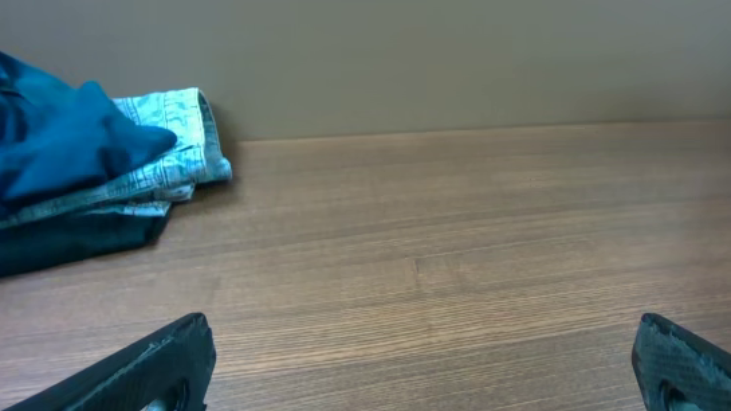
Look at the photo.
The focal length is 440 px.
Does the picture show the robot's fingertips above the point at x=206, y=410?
yes
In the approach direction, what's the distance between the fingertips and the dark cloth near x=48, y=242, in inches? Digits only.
8.9
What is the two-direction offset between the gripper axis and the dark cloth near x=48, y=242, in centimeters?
left by 31.5, down by 13.1
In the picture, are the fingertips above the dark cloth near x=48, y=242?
no
